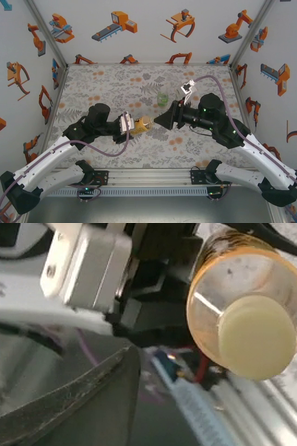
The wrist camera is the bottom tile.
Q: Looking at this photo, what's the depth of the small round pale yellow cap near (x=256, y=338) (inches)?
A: It's about 6.2 inches away.
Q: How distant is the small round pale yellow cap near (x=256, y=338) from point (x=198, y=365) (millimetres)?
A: Around 455 millimetres, point to point.
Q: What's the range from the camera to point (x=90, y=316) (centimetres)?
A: Around 53.0 centimetres.
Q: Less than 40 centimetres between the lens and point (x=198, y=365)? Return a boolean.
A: False
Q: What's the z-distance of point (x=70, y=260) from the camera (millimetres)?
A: Estimated at 218 millimetres.
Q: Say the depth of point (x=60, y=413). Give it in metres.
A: Its depth is about 0.095 metres.
